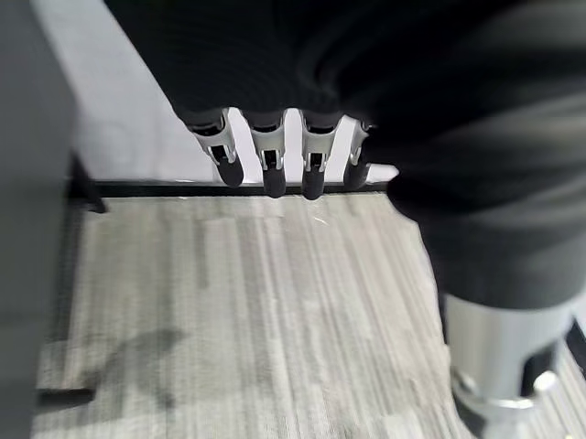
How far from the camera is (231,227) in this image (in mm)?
675

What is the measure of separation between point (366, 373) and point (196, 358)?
338 millimetres

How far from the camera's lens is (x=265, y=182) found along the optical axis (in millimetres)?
163

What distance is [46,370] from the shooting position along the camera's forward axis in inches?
17.66

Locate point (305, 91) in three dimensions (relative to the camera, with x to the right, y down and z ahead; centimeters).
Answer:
(0.2, -3.7, 7.1)

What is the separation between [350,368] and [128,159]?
609 millimetres

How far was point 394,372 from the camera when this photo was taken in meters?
0.601

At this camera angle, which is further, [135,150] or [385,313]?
[385,313]

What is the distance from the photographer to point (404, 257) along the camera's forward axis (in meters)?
0.776

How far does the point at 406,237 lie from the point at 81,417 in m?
0.799

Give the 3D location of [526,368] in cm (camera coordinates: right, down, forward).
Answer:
(5.8, 3.3, 7.1)

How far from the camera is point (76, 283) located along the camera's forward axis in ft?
1.738

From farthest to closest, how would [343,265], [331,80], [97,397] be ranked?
[343,265] > [97,397] > [331,80]

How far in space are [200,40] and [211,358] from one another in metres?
0.549

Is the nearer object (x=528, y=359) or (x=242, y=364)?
(x=528, y=359)

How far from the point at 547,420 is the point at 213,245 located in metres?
0.866

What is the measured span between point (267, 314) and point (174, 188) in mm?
358

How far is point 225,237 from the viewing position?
25.85 inches

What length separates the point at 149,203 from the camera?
65.0 centimetres

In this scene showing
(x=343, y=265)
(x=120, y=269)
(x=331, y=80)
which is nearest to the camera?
(x=331, y=80)

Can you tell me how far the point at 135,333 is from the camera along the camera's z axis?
0.511m

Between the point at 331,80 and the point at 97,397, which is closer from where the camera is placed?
the point at 331,80

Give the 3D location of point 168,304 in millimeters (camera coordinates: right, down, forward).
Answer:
(-252, 131, 551)
